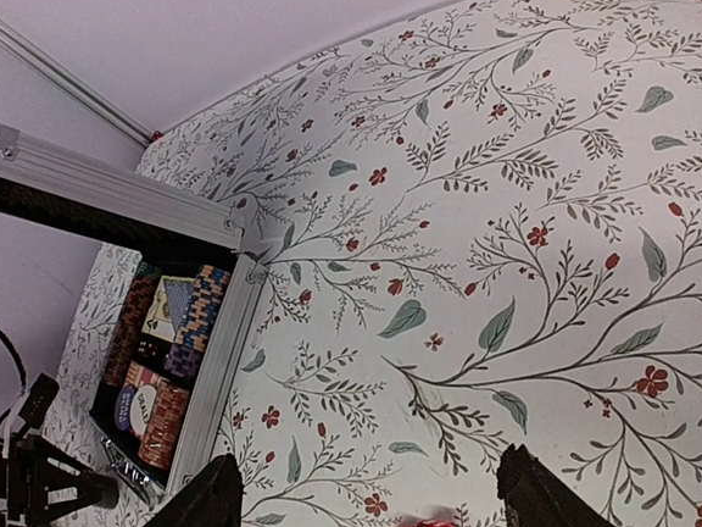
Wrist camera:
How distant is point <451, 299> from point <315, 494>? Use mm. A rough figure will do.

My estimate is 150 mm.

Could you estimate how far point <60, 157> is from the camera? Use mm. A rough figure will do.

Roughly 211 mm from the viewpoint.

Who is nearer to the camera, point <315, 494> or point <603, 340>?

Point <603, 340> is closer.

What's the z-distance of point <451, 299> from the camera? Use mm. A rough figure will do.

Its depth is about 243 mm.

